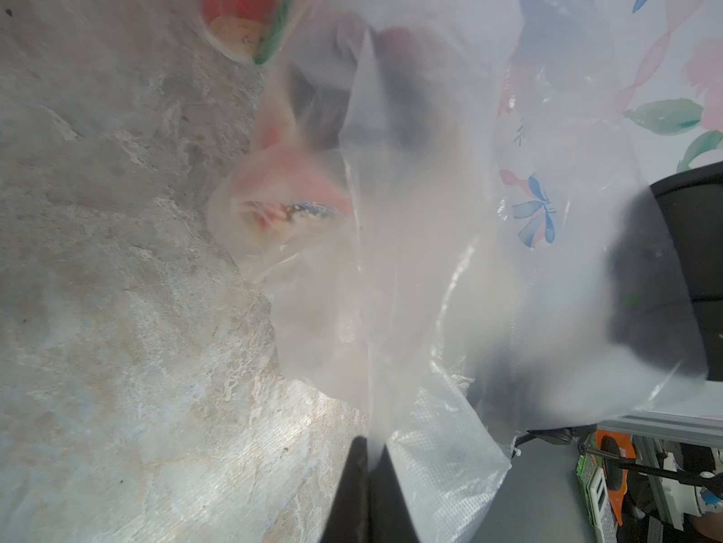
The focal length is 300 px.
**Question:** Depth-wise, how much farther is the spot at [554, 516] than the spot at [270, 345]?
**Answer:** About 24.5 cm.

**Question:** Tell me which of the spot at [91, 441] and the spot at [207, 473] is more distant from the lens.
**Answer:** The spot at [207, 473].

**Question:** What depth would a depth sensor at the camera report for the spot at [101, 422]?
**Answer:** About 20.6 cm.

